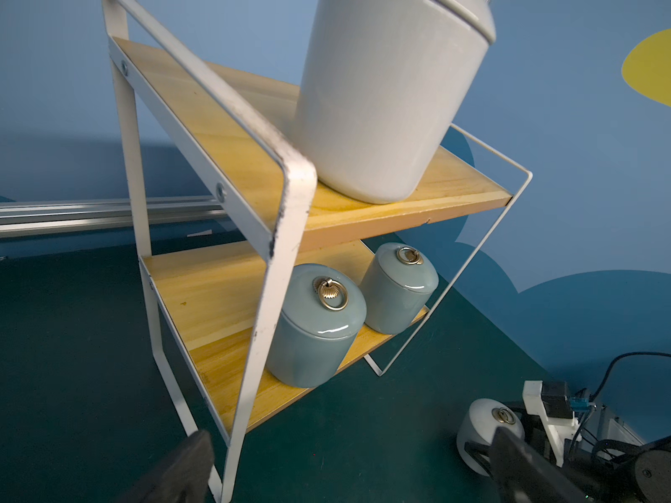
Can you tell how far point (625, 149) is from the camera? 53.5cm
Check whether point (376, 426) lies at a greater depth than point (537, 295). nope
Need to know the nearer one: point (589, 69) or point (354, 479). point (354, 479)
Point (589, 69) to point (625, 149), how far? 16.5cm
What depth would a depth sensor at the camera report for point (492, 413)? 38.3cm
camera to point (80, 116) distance pls 39.6cm
If you measured straight from point (354, 479) to point (376, 426) with a ruler, what would you get? 7.5cm
